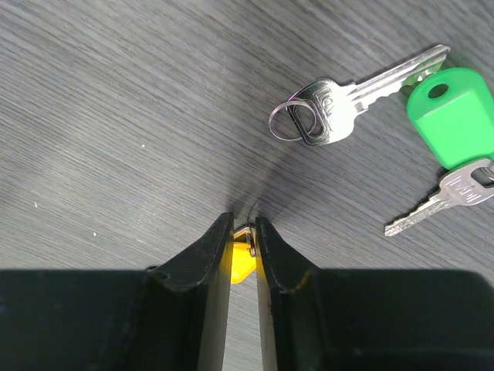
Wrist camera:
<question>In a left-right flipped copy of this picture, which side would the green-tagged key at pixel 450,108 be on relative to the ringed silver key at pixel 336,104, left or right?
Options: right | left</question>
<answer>left</answer>
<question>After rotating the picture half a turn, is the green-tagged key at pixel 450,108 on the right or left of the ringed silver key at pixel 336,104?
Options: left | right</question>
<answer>left</answer>
